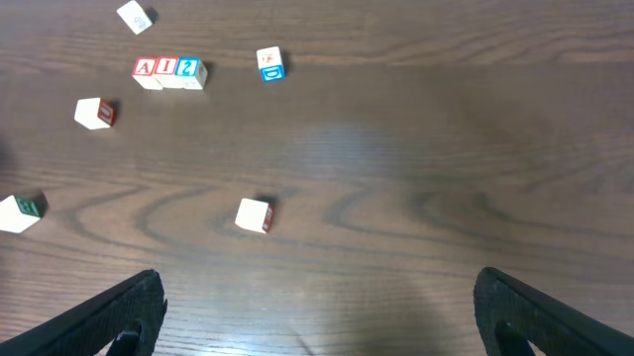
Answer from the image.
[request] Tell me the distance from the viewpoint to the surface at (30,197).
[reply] 16 inches
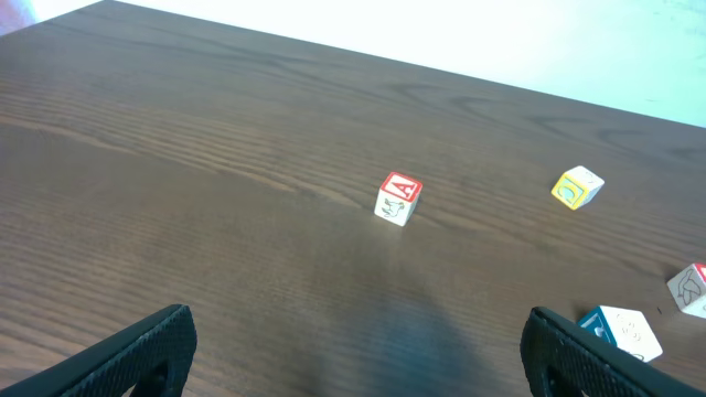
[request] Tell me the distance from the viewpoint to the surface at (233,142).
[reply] 15 inches
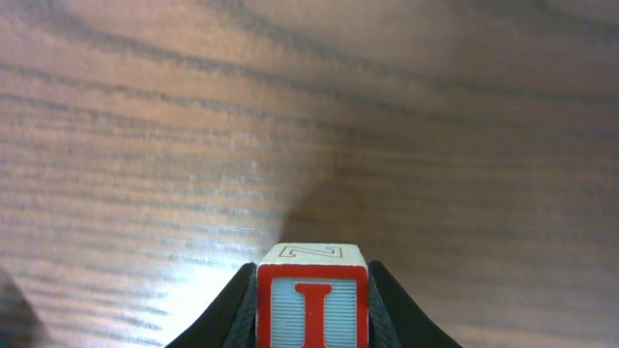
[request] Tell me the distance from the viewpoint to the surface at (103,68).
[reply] 5 inches
